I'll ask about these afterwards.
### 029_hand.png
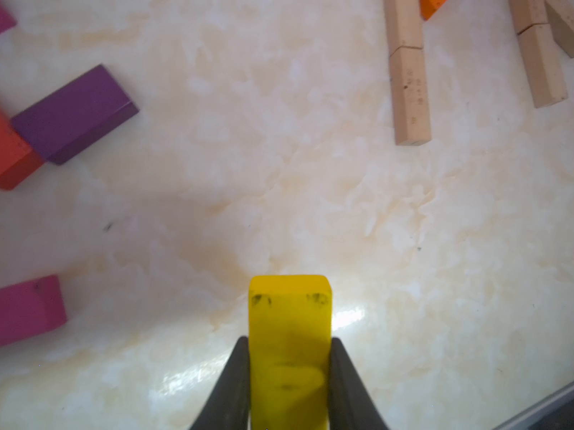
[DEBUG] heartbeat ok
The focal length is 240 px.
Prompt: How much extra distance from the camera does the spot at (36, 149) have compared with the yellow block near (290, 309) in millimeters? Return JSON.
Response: {"answer_mm": 58}

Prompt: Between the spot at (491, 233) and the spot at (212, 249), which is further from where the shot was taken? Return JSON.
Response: {"answer": "spot at (491, 233)"}

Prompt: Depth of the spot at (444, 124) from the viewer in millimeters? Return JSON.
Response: {"answer_mm": 225}

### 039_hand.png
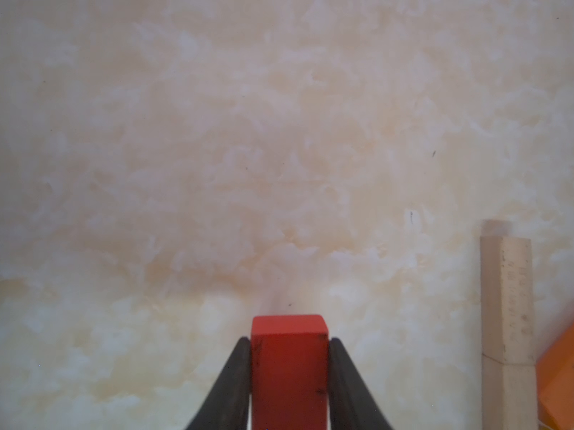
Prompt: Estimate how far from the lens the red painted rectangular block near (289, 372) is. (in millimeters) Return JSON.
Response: {"answer_mm": 88}

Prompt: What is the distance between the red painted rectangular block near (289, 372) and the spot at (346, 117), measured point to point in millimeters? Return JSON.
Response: {"answer_mm": 149}

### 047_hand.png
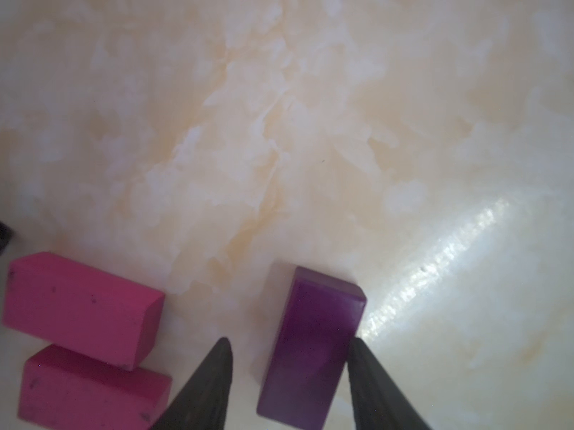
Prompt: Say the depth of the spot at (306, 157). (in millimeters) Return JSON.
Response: {"answer_mm": 102}

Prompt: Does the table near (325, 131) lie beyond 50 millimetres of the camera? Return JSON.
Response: {"answer": true}

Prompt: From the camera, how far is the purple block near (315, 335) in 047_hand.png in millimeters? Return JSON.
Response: {"answer_mm": 96}

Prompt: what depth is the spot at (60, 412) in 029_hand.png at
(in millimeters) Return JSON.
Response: {"answer_mm": 148}

